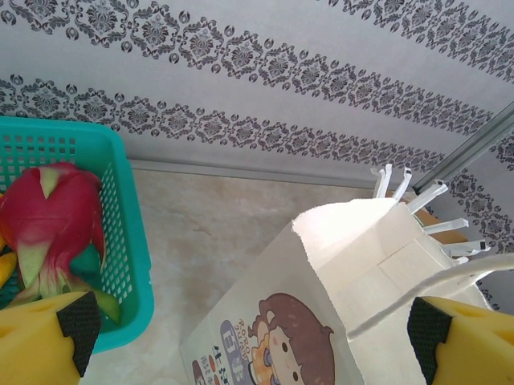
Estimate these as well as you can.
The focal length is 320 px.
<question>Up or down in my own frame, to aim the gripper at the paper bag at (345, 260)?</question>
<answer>down</answer>
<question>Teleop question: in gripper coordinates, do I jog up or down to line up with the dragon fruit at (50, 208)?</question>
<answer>down</answer>
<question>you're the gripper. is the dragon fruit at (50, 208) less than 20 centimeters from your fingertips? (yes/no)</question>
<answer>no</answer>
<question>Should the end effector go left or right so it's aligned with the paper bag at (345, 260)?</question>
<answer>right</answer>
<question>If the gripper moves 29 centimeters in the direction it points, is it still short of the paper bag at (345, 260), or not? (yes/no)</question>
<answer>no</answer>
